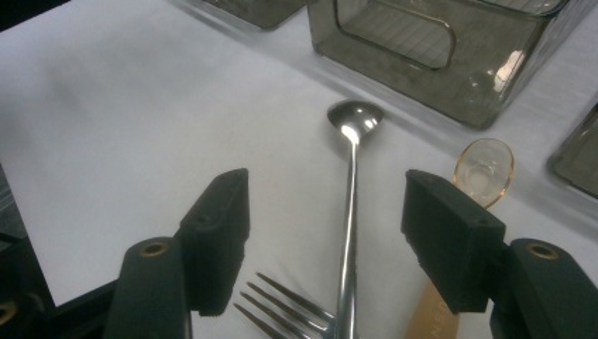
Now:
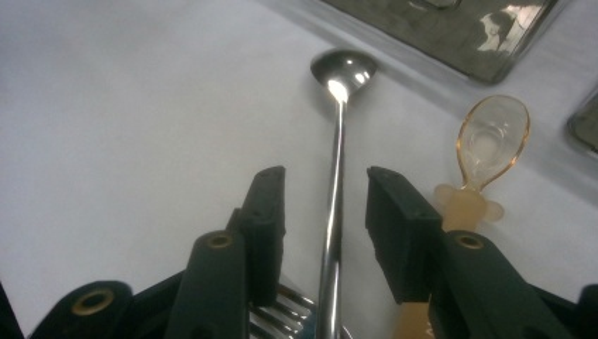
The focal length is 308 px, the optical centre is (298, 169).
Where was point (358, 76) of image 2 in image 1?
[368, 122]
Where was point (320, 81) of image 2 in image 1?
[335, 125]
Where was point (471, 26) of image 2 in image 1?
[461, 82]
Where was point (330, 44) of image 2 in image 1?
[343, 96]
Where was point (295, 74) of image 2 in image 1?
[313, 120]
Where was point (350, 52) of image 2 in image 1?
[360, 103]
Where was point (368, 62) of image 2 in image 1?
[376, 111]
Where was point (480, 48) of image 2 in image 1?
[469, 100]
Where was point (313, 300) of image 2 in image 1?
[333, 315]
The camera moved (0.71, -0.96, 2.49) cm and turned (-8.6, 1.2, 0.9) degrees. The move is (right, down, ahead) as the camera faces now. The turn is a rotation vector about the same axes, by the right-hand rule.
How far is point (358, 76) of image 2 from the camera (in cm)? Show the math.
Match in image 1: (368, 122)
Lens distortion: small
Without the rotation = (368, 122) rotated by (8.6, -1.2, -0.9) degrees = (362, 72)
Disparity in x = 362 − 358 = 4 px, too small to triangulate
Depth ≈ 17.0 cm
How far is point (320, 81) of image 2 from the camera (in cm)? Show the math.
Match in image 1: (335, 125)
Lens distortion: small
Without the rotation = (335, 125) rotated by (8.6, -1.2, -0.9) degrees = (329, 76)
Disparity in x = 329 − 320 = 9 px, too small to triangulate
Depth ≈ 17.3 cm
